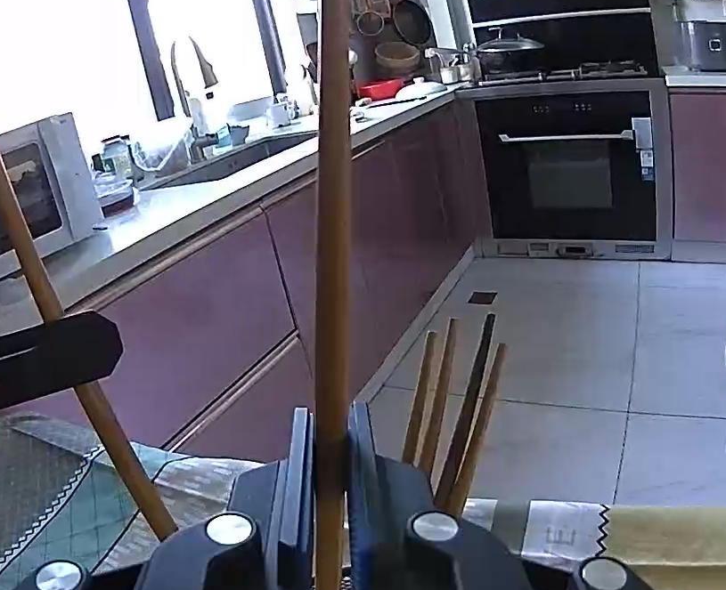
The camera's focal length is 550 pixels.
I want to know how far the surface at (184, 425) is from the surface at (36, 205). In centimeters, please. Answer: 49.7 cm
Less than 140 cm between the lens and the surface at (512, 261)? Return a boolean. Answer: False
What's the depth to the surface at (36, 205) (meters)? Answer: 0.837 m
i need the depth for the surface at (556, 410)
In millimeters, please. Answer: 1486 mm
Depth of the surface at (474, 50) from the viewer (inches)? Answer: 96.9 in
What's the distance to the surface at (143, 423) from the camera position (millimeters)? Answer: 892 mm
